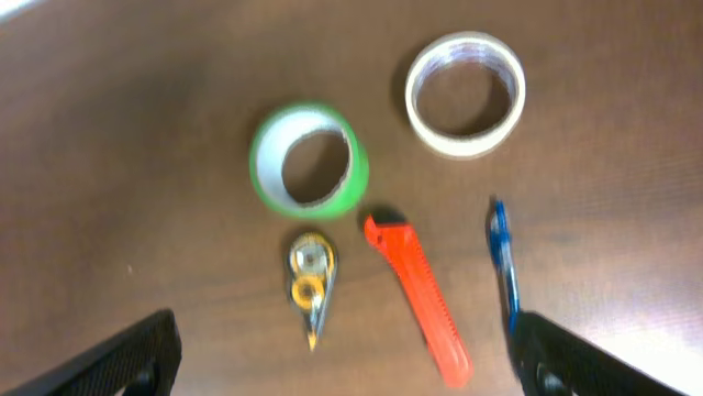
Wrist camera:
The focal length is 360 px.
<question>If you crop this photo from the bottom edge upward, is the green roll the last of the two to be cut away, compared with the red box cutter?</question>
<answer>yes</answer>
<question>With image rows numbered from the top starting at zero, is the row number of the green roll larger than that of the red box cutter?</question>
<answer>no</answer>
